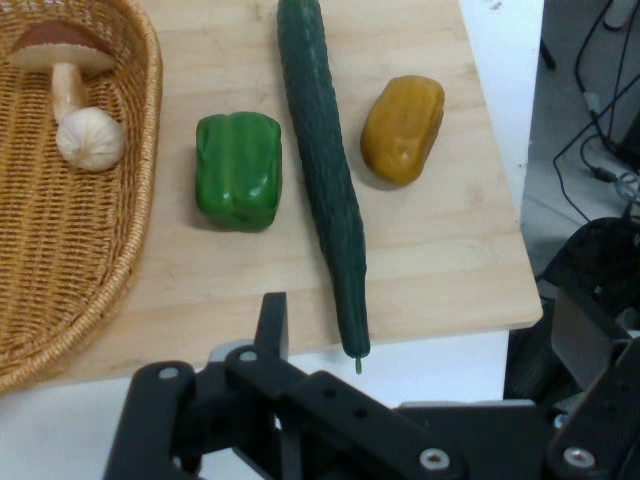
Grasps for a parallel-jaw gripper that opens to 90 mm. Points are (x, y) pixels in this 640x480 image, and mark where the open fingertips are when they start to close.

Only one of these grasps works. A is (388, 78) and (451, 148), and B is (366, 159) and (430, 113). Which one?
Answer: A

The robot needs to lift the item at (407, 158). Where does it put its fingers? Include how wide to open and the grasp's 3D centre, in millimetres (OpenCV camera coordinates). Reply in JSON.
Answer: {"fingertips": [[356, 121], [443, 149]], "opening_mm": 74, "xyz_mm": [64, -84, 491]}

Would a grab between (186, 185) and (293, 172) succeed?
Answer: Yes

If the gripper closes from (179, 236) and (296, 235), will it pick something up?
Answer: No

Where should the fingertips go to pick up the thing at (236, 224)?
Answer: [[187, 176], [294, 172]]

